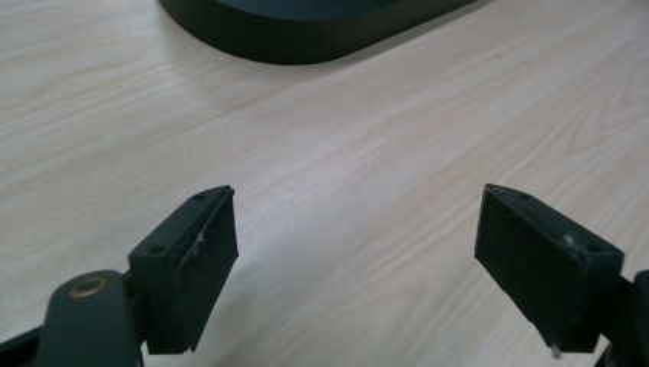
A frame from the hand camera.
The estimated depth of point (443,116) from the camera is 194 mm.
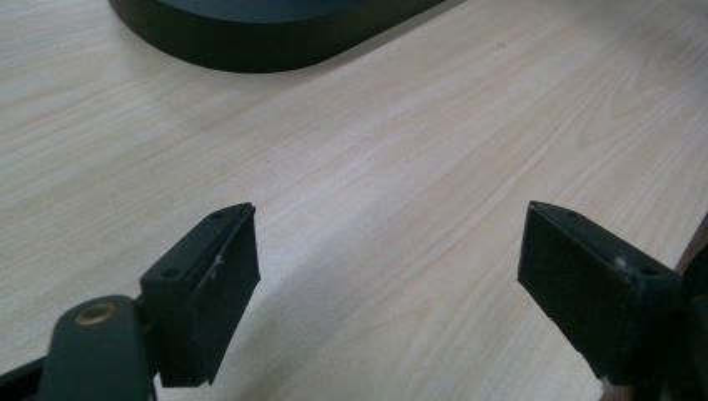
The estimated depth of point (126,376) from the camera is 48 mm.
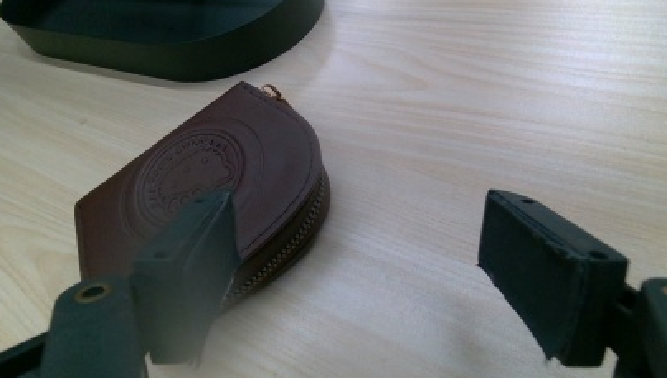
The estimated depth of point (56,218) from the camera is 191 mm.
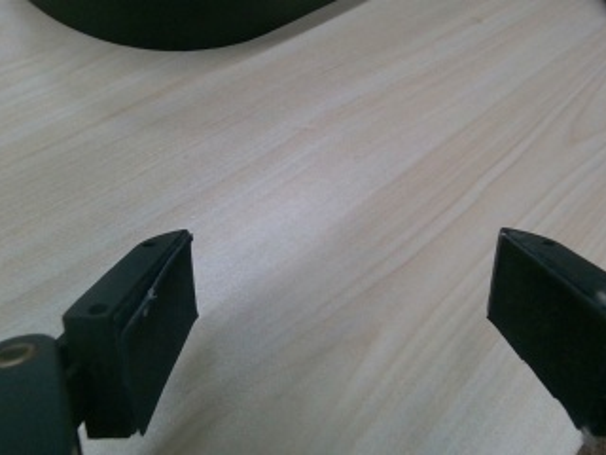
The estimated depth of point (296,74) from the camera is 178 mm.
